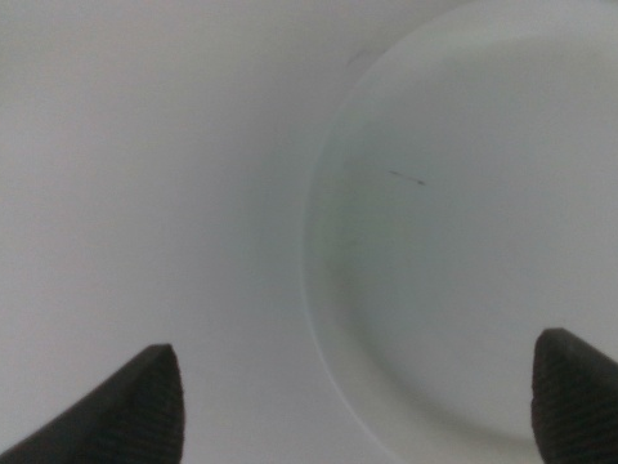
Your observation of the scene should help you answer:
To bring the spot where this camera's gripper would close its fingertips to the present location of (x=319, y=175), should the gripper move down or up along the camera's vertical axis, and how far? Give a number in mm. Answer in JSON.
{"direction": "up", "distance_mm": 52}

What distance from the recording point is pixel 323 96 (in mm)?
219

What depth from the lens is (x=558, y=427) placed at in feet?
0.345

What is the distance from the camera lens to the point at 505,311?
0.704ft

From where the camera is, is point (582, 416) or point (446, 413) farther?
point (446, 413)

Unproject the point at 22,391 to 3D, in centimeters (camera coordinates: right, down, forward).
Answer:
(-10.1, 5.6, 21.3)

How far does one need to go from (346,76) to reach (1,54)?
126 mm

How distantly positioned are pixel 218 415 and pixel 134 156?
3.90 inches

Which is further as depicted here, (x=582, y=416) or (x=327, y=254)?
(x=327, y=254)

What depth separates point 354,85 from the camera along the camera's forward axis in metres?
0.219

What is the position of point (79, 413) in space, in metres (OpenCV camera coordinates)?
(-0.035, 0.028, 0.092)

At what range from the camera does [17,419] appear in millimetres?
212

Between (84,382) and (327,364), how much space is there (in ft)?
0.286

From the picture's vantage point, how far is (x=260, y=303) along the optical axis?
21.6 cm

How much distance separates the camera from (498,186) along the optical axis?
216mm

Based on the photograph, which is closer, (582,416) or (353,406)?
(582,416)

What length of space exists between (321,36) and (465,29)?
0.178ft

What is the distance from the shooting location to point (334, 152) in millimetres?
217

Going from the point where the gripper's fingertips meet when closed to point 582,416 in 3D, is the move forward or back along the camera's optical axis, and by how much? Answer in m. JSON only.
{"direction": "back", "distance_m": 0.024}

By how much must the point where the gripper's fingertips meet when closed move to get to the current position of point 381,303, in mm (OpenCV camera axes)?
(16, -5, 93)

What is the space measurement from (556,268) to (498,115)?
6.2 centimetres

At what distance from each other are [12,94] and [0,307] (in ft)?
0.251

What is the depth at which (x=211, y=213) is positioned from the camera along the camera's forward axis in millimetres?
217

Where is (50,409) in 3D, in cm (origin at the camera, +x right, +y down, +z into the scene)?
(-9.1, 6.3, 21.3)

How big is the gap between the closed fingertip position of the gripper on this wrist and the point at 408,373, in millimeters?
99
